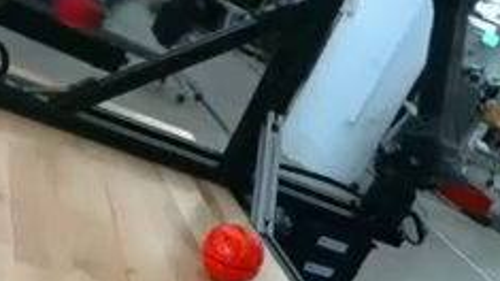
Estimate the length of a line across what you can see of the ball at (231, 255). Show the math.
Actual span ≈ 5.2 cm
Edge pixels: (203, 255), (262, 255)
Apparent span = 262 − 203 = 59 px
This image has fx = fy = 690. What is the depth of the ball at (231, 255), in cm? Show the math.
Distance = focal length × actual span ÷ apparent span = 690 × 5.2 ÷ 59 = 60.8 cm
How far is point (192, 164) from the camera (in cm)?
82.1
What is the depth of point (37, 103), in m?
0.75
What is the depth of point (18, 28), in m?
0.95
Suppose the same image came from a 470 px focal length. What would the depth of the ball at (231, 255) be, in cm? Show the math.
Distance = focal length × actual span ÷ apparent span = 470 × 5.2 ÷ 59 = 41.4 cm
